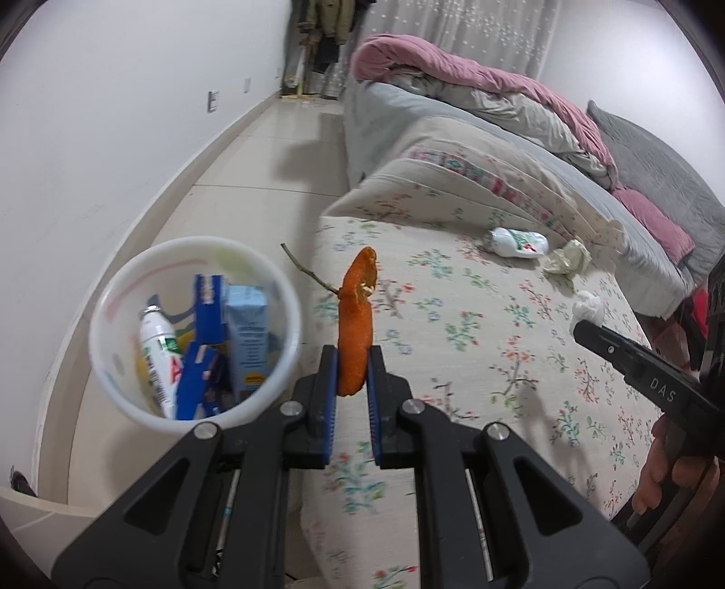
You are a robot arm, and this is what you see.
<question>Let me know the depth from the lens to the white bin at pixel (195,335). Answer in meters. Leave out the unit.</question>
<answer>0.199</answer>
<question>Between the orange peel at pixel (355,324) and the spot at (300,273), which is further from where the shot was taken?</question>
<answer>spot at (300,273)</answer>
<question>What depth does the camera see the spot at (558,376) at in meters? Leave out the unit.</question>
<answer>0.208</answer>
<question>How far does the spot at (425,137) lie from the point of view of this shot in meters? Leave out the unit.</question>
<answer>0.299</answer>
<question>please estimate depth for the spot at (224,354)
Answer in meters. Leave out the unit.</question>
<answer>0.222</answer>
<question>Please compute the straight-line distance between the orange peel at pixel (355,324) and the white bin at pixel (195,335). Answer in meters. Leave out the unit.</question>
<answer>0.150</answer>
